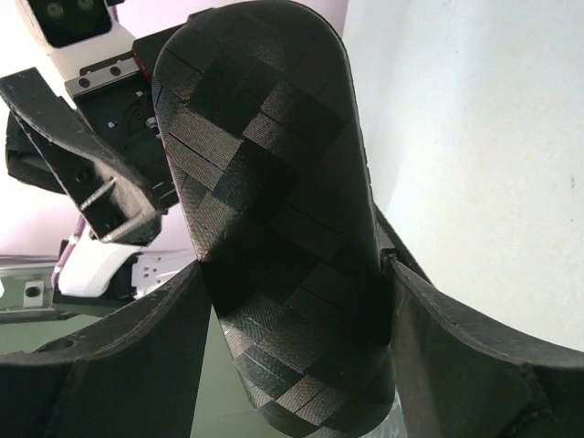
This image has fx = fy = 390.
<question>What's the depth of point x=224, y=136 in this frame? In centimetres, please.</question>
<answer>11.2 cm.</answer>
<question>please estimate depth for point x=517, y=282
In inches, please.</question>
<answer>11.8 in.</answer>
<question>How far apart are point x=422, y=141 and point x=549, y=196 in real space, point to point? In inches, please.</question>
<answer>6.8 in.</answer>
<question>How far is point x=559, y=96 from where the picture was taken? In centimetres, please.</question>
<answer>25.9 cm.</answer>
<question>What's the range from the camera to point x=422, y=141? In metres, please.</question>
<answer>0.423 m.</answer>
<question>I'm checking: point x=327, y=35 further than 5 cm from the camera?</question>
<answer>Yes.</answer>
